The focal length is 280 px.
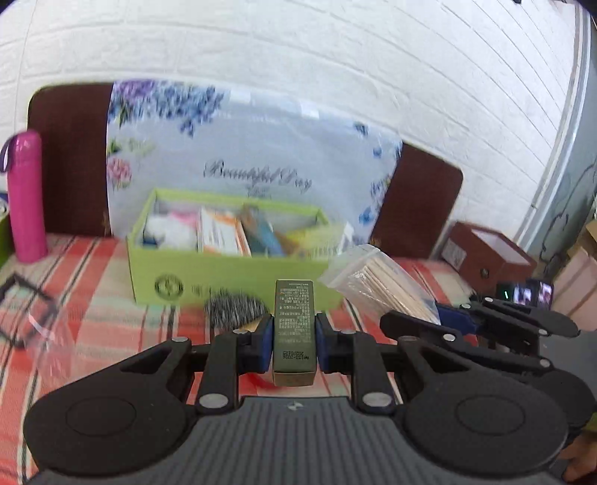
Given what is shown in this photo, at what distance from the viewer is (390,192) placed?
0.501 m

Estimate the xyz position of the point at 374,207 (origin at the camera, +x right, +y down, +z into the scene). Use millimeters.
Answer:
(153, -85, 512)

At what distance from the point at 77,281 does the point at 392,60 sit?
602 millimetres

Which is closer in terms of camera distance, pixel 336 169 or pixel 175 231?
pixel 175 231

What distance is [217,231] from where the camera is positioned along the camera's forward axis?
35.7cm

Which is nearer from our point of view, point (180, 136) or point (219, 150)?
point (180, 136)

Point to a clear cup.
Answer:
(44, 335)

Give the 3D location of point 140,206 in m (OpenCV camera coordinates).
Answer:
(-0.244, -0.072, 0.386)

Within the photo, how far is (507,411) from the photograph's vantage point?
0.044m

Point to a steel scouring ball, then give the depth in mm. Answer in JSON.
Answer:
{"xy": [233, 309], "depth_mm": 303}

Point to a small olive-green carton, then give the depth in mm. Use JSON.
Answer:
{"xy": [293, 328], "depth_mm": 138}

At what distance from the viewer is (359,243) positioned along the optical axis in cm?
54.9

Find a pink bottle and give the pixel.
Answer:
(24, 197)

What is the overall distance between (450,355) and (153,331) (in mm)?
299

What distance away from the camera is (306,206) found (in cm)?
46.3

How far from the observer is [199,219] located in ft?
1.209

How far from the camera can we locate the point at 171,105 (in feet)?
1.042

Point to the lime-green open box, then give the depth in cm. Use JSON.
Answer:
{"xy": [227, 272], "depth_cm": 30.5}

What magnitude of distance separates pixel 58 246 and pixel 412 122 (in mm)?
667

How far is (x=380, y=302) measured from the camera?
0.565 ft

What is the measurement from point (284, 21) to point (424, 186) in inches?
16.08

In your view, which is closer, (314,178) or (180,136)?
(180,136)
